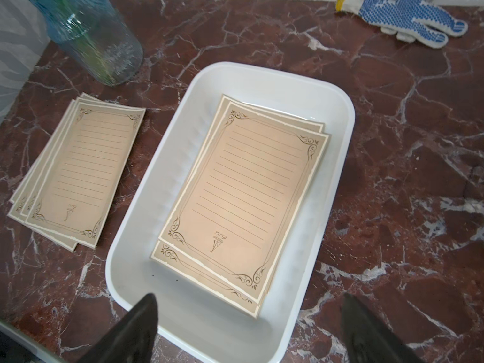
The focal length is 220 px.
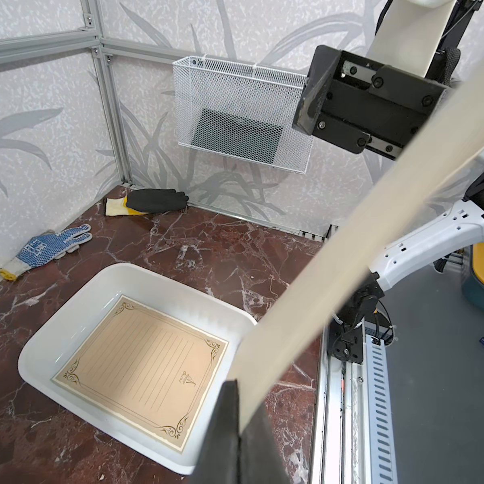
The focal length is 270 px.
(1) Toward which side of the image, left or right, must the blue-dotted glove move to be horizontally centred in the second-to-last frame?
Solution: left
